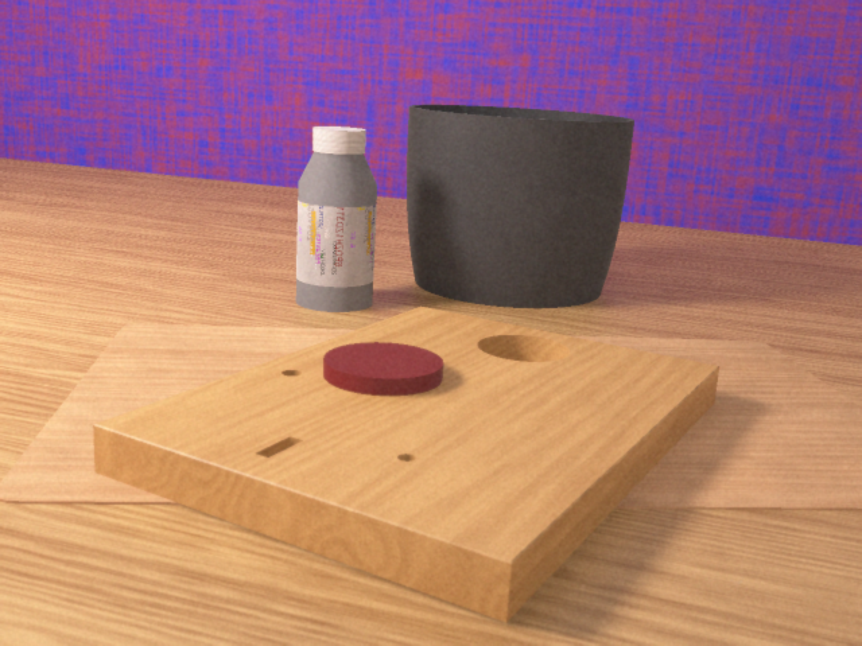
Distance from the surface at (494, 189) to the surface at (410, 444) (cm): 27.3
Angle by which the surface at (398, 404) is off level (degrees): 0
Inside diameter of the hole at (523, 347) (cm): 4.3
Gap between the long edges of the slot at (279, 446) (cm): 0.6
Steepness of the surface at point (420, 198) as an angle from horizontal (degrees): 86
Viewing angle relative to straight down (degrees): 75
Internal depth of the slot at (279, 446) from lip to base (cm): 0.4
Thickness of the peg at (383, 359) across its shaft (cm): 4.9
